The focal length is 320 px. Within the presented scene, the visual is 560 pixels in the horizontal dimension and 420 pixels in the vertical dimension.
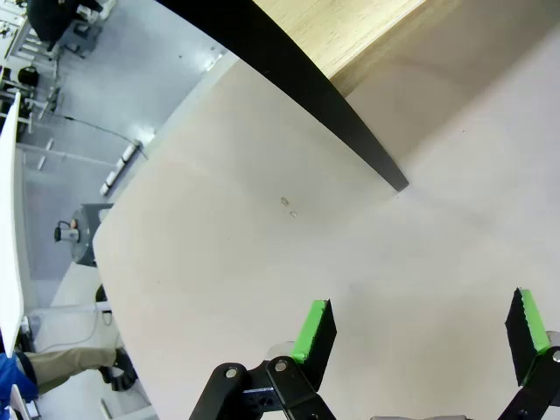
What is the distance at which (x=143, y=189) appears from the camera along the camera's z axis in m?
0.247

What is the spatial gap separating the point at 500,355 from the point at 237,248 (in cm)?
23.5

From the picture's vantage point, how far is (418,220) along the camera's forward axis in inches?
8.84

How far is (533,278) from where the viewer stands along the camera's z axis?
20.8 centimetres

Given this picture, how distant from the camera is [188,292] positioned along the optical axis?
0.234m

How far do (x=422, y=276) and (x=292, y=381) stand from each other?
6.58 inches

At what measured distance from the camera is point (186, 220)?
0.240m

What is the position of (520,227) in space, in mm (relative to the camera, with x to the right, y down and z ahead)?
(196, 1, 215)

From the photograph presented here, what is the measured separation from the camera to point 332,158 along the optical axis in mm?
236

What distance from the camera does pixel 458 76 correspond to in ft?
0.768

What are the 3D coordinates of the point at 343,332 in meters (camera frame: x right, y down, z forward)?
(0.042, 0.078, 0.220)

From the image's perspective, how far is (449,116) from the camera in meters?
0.231

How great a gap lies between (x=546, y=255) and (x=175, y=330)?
1.053ft

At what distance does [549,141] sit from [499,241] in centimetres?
12.2

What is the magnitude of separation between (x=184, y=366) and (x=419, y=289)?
193 mm

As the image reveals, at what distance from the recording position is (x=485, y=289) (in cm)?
21.3

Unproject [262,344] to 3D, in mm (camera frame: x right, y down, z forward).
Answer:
(-18, 88, 224)

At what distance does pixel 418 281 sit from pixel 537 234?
0.404ft
